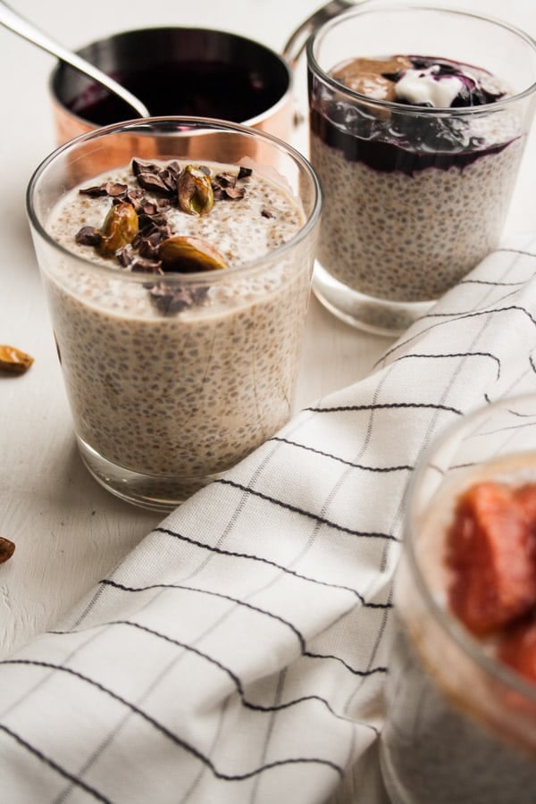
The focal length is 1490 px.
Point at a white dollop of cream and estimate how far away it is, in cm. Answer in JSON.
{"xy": [427, 87], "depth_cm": 46.7}
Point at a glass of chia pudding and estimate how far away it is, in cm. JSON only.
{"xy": [175, 294], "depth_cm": 38.8}
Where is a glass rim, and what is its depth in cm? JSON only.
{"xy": [203, 129], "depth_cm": 44.6}
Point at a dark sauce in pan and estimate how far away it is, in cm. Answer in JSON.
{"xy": [183, 93], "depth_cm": 55.5}
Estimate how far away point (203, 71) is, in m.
0.555
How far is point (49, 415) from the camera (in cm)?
46.9
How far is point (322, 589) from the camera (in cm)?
38.3
